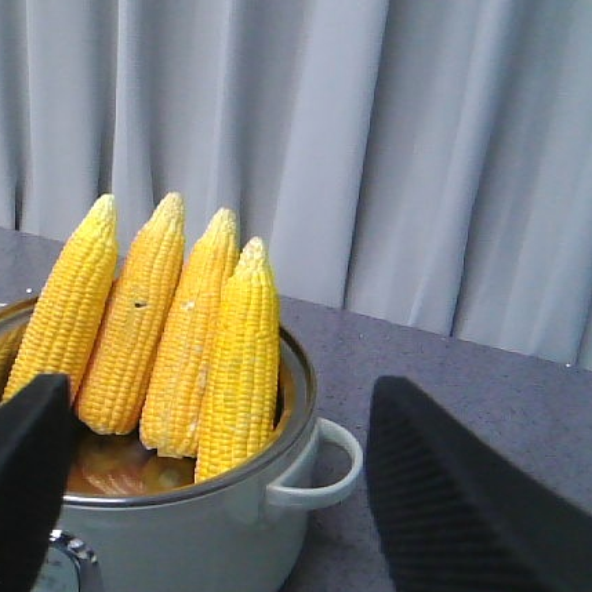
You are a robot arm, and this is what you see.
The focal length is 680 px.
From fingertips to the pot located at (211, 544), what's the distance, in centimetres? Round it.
25 centimetres.

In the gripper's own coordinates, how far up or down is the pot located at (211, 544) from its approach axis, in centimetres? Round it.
Down 19 centimetres.

